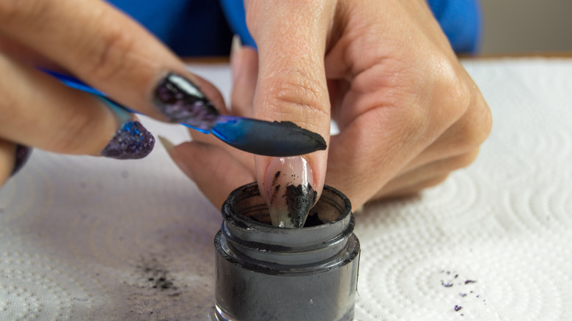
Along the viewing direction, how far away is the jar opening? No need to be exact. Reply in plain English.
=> Its depth is about 9 in.
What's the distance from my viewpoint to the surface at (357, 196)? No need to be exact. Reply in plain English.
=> That's 10 in.
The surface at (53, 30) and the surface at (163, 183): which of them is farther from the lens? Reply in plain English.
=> It would be the surface at (163, 183).
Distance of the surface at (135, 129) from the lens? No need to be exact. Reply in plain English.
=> The surface at (135, 129) sits about 8 in away.
